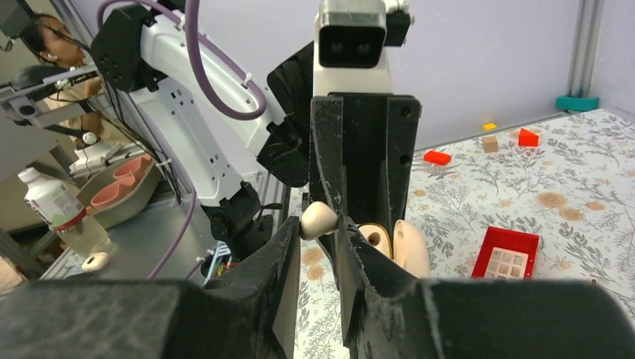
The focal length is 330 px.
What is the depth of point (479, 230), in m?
0.511
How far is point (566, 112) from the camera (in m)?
0.744
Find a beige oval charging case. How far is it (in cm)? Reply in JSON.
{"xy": [411, 257], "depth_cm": 16.3}
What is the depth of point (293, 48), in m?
0.706
